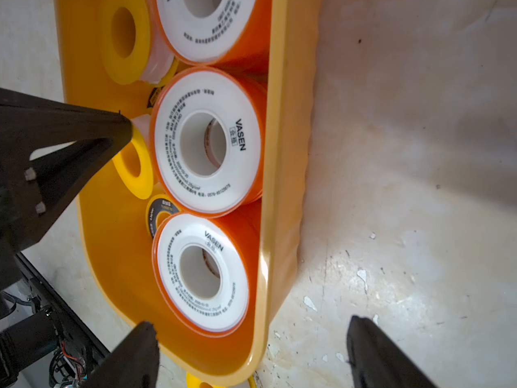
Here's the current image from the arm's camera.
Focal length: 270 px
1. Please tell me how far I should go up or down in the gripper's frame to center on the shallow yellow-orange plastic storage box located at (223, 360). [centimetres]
6.6 centimetres down
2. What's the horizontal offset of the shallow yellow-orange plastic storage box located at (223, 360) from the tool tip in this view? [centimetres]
1.8 centimetres to the left
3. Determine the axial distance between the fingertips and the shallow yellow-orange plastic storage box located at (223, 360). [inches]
1.3 inches
